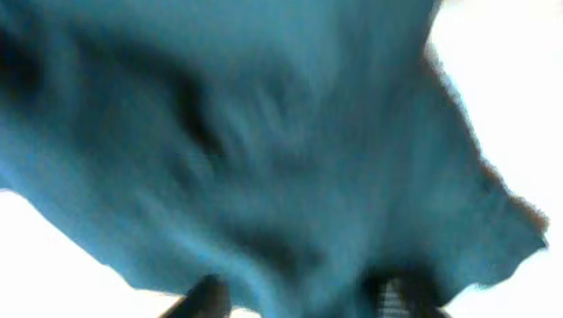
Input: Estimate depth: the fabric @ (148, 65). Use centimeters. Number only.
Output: 14.2
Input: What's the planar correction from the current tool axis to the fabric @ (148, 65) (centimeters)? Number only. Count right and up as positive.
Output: (-5.0, 3.2)
